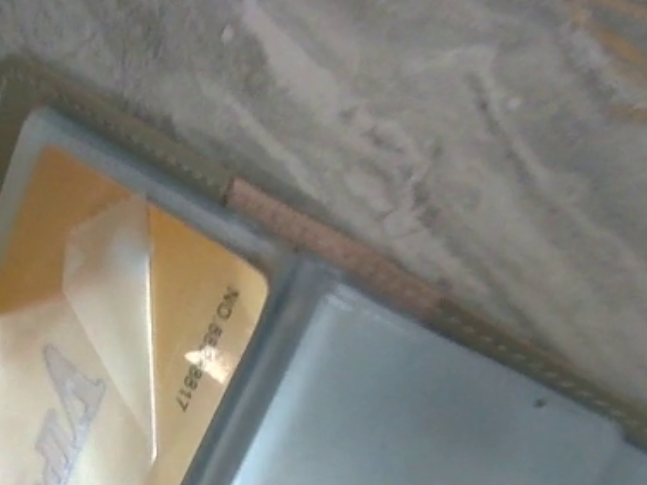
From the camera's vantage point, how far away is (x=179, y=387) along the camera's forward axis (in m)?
0.120

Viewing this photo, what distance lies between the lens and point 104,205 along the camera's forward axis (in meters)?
0.122

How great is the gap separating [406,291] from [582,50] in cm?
4.9

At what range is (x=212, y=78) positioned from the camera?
12.9cm

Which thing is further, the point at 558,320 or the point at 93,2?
the point at 93,2

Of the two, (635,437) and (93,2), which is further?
(93,2)

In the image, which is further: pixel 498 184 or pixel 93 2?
pixel 93 2

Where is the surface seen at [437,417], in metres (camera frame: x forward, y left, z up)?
(0.116, -0.020, -0.031)

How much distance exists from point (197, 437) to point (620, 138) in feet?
0.290

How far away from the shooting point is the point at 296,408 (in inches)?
4.76

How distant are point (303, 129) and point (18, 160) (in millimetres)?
55

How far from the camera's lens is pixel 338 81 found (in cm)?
12.2

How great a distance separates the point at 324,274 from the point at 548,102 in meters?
0.048

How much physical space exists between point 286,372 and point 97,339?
1.42 inches

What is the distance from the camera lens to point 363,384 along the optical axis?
0.118 metres

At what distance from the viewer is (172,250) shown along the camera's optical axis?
119 mm

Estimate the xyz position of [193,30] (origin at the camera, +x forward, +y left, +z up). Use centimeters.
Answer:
(12.9, 2.4, 4.0)

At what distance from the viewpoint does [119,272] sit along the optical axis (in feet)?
0.399

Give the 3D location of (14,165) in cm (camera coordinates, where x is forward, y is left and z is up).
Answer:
(13.0, 5.9, 1.5)

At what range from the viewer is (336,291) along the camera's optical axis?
121mm
